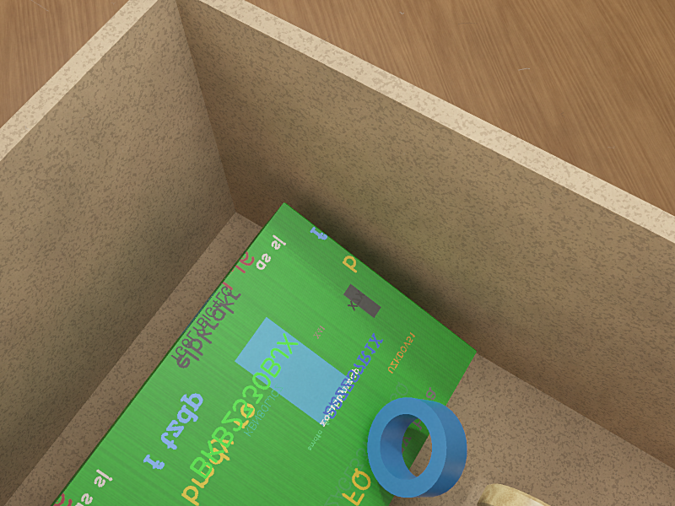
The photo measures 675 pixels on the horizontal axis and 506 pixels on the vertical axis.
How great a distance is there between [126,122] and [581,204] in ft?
0.695

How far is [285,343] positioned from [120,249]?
109 millimetres

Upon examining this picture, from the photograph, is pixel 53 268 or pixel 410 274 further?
pixel 410 274

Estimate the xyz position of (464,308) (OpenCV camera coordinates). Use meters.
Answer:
(0.076, 0.033, 0.418)

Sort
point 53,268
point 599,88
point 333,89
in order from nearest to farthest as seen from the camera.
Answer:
1. point 333,89
2. point 53,268
3. point 599,88

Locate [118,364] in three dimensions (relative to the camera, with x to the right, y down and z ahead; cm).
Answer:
(-14.5, 7.4, 46.3)

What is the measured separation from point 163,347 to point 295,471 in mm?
152

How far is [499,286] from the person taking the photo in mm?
369

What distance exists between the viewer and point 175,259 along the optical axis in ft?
1.518

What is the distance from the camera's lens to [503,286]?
36.7cm

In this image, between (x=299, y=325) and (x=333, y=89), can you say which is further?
(x=299, y=325)

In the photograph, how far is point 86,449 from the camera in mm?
441

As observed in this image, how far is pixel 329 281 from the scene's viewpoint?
1.273 feet

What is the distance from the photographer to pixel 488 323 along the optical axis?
416mm

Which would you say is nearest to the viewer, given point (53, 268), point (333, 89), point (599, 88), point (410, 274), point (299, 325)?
point (333, 89)

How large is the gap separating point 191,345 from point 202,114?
0.432ft

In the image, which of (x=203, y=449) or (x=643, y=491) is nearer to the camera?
(x=203, y=449)

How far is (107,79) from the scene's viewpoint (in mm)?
307

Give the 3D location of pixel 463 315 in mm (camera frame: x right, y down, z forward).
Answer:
(77, 39, 428)

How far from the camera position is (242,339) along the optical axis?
0.367m

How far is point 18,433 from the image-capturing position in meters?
0.397

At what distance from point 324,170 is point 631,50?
13.53 inches

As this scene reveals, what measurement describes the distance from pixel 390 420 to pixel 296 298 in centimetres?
8.1
